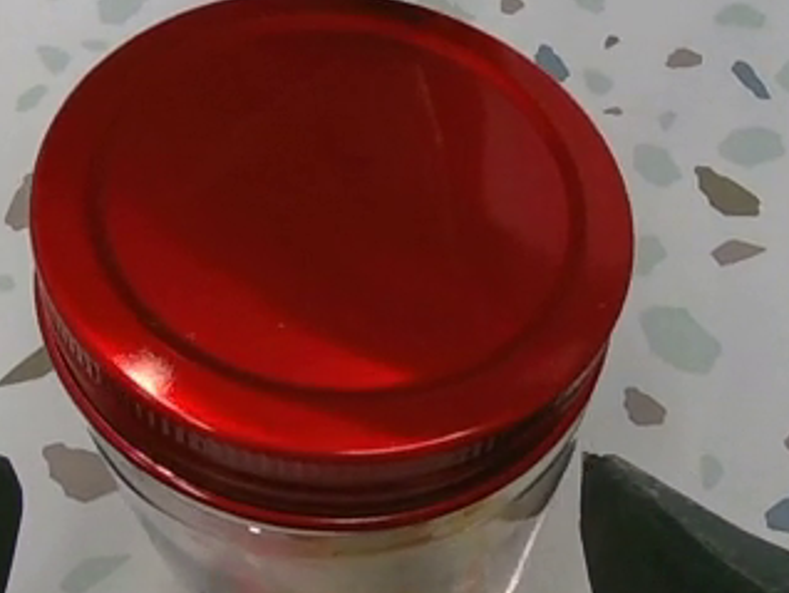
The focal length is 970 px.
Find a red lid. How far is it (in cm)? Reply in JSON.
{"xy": [331, 231], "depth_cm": 10.1}
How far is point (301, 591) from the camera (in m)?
0.11
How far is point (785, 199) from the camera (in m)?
0.26
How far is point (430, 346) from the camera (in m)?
0.09
